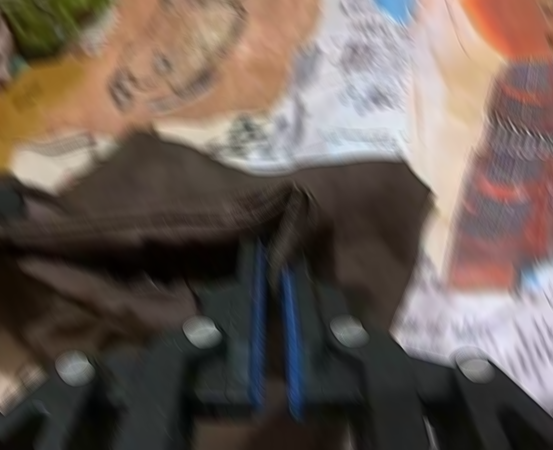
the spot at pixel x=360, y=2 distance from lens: 385 millimetres
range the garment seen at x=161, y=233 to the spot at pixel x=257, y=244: 45 millimetres
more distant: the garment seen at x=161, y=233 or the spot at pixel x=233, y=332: the garment seen at x=161, y=233
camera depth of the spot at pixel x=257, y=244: 123 millimetres
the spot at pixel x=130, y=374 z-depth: 75 millimetres
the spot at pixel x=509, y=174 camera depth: 178 millimetres
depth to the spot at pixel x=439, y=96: 229 millimetres
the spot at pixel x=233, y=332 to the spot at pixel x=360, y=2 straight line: 410 millimetres
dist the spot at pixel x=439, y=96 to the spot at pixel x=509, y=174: 77 millimetres
